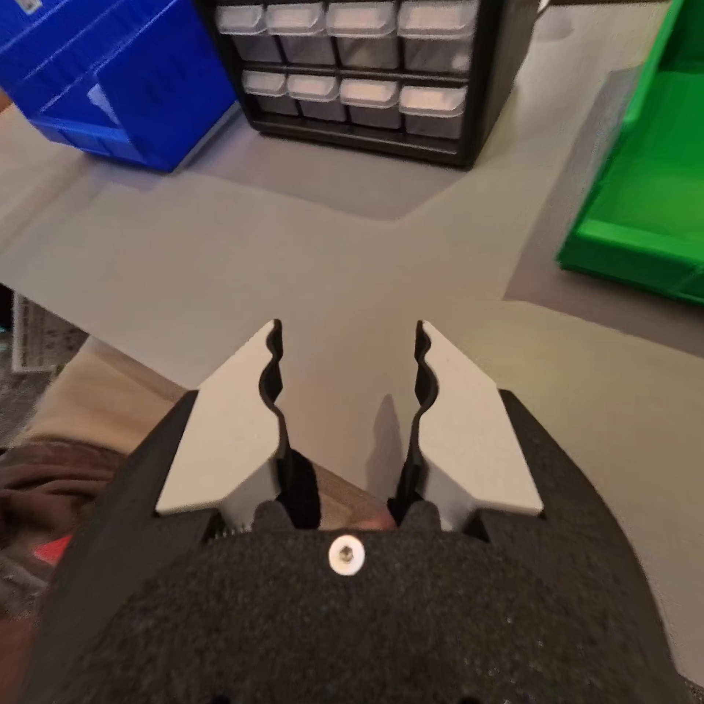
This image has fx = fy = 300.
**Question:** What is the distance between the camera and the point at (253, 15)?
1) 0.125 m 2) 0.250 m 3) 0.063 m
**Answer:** 2) 0.250 m

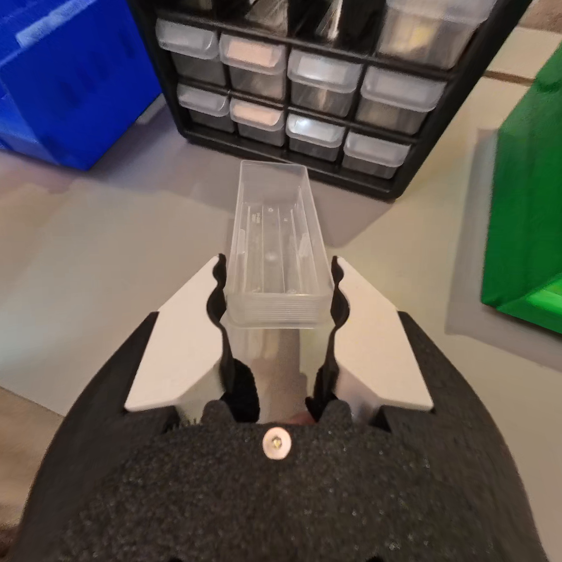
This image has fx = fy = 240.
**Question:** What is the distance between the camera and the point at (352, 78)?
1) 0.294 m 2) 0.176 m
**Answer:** 2) 0.176 m

